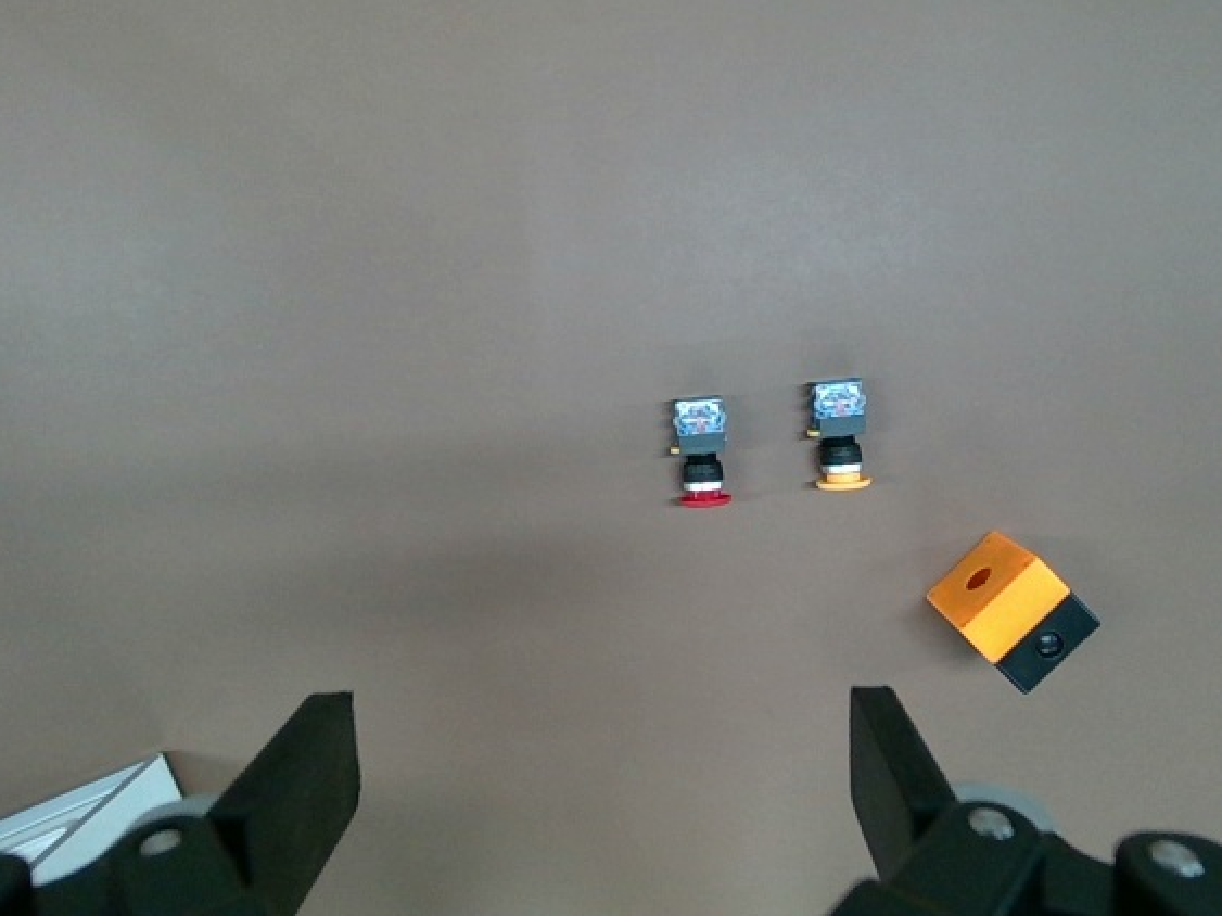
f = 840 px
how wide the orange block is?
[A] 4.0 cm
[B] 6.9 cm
B
